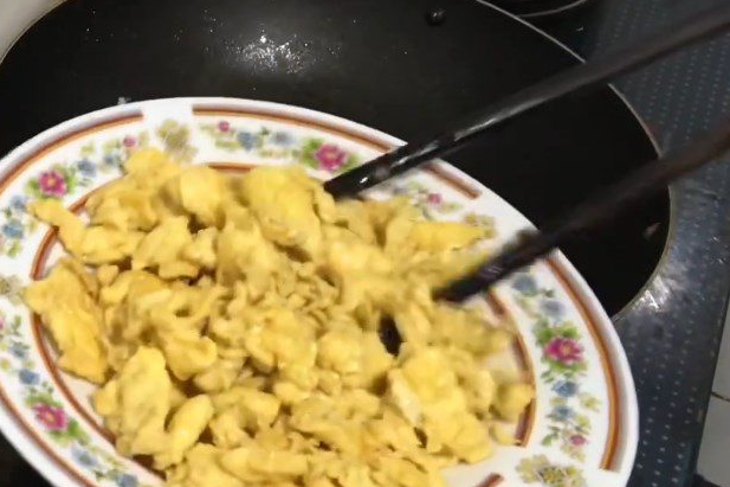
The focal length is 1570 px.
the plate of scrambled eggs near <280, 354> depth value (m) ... 0.50
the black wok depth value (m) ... 0.68
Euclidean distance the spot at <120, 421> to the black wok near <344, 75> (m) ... 0.26
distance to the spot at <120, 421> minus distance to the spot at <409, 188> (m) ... -0.09
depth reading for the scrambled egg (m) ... 0.50
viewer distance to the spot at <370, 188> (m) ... 0.56
